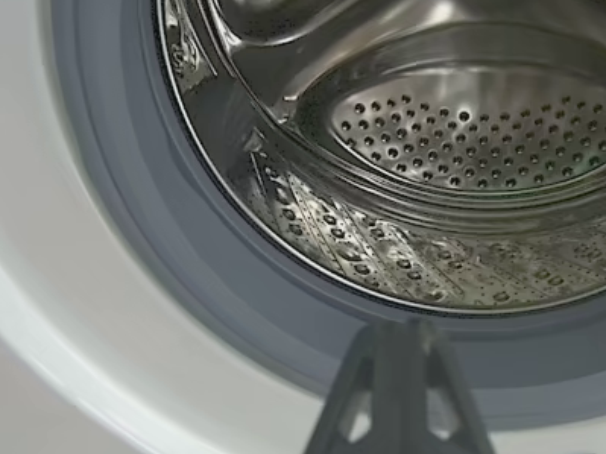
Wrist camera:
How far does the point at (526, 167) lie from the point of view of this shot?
722 mm
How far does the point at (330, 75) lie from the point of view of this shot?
729 mm
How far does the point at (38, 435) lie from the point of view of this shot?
426 mm
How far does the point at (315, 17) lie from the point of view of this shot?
704 mm
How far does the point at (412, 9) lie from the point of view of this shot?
676 mm
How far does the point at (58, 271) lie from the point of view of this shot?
389 mm
